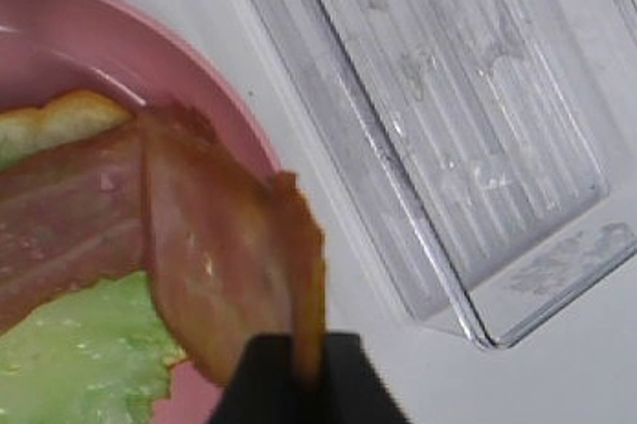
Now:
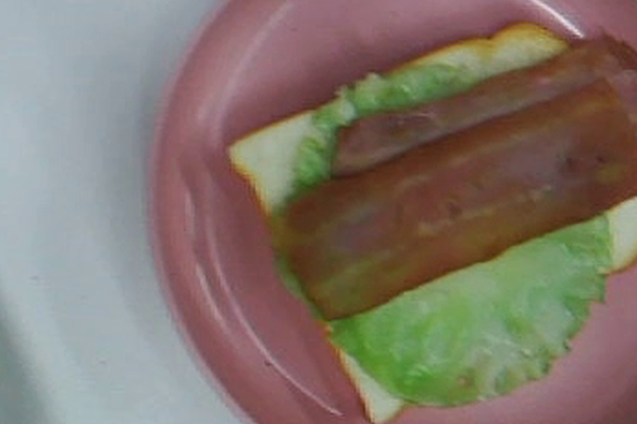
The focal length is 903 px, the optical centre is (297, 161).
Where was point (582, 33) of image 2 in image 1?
[147, 101]
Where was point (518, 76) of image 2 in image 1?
[68, 151]
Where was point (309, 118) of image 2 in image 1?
out of view
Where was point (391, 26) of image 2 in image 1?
out of view
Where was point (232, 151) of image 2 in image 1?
out of view
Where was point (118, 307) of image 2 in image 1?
out of view
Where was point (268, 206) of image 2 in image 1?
out of view
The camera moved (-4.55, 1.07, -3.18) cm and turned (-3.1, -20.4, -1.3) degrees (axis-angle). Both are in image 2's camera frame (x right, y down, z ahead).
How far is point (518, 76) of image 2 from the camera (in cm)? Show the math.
Same point in image 1: (68, 151)
Lens distortion: small
With the camera's turn undone = (68, 151) rotated by (3.1, 20.4, 1.3) degrees = (395, 101)
Parallax in x = 395 - 518 = -123 px
Pixels from centre = 395 - 297 = 98 px
Depth = (focal length * move right - pixels from centre * move ahead) / parallax = (903 * (-4.55) - 98 * (-3.18)) / (-123) = (-4108.65 - (-311.64)) / (-123) = -3797.01 / (-123) = 30.9 cm
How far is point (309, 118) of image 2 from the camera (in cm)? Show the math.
Same point in image 1: out of view, so can't triangulate
Depth by eye: about 31.5 cm
